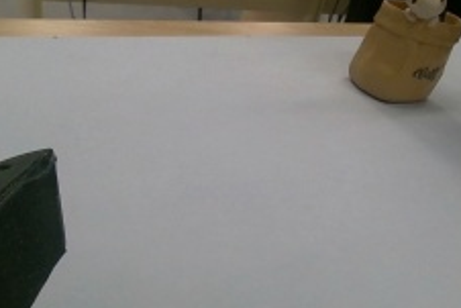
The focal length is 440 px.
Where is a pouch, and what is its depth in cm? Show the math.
Location: (406, 54)
Endpoints: (381, 98), (420, 21)
Apparent size = √((420 − 381)² + (98 − 21)²) = 86 px
Physical size ≈ 7.1 cm
Depth = focal length × physical size / apparent size = 440 × 7.1 / 86 = 36.3 cm
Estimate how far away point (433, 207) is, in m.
0.286
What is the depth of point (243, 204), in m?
0.250
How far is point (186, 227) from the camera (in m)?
0.226
